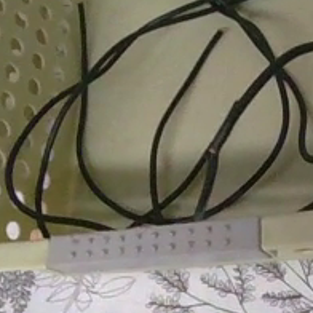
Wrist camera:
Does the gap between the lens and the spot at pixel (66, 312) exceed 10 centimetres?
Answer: Yes
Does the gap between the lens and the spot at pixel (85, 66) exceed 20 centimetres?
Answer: Yes
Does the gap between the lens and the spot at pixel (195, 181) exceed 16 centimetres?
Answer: Yes
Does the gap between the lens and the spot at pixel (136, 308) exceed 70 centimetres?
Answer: No
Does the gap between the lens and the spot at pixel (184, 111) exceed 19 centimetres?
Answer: Yes
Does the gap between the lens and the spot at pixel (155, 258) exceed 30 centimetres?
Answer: No
